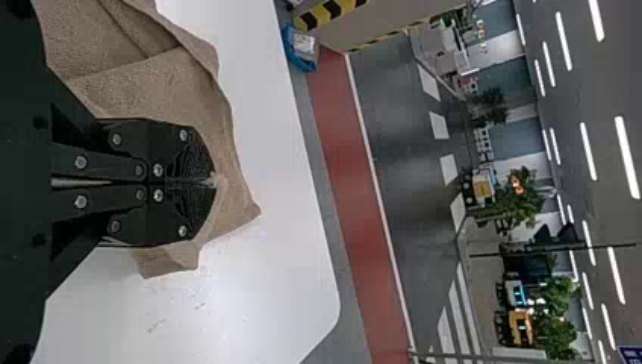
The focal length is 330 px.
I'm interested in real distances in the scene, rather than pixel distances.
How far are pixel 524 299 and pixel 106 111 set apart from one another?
35.167ft

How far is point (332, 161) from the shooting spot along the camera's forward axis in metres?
2.44

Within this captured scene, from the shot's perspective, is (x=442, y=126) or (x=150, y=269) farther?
(x=442, y=126)

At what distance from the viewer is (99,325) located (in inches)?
10.08

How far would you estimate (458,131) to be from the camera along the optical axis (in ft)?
32.66

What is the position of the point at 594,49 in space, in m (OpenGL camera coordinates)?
(4.377, 2.140, -5.317)

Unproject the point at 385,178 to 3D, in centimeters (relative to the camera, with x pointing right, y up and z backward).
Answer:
(61.5, 2.5, -341.3)

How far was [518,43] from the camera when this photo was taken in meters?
12.17

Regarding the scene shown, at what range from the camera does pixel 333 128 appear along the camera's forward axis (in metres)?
2.56

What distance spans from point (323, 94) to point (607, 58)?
4.92m

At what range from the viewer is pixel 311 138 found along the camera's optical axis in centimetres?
222.5

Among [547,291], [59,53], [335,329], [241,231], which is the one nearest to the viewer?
[59,53]

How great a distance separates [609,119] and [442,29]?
3314mm

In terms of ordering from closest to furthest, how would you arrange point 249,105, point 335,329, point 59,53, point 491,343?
point 59,53 < point 249,105 < point 335,329 < point 491,343

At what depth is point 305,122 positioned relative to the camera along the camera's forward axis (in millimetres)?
2200

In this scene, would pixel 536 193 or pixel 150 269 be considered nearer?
pixel 150 269

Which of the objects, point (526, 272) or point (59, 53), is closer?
point (59, 53)

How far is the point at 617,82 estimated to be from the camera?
4.68 metres

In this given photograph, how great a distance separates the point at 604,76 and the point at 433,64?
3.25 meters

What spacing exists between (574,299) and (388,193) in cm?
1152.9

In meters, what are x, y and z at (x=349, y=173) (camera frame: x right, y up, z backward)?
(0.185, 0.056, -2.644)

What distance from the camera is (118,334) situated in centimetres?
26.7

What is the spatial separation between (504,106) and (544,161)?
8.762 ft
